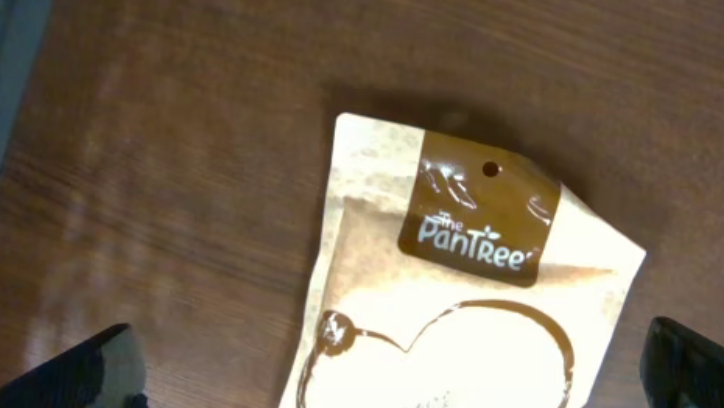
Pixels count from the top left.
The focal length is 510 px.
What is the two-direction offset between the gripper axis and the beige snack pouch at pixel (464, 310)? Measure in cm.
right: 3.4; down: 9.8
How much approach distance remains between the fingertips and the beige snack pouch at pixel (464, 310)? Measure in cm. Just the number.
12.1
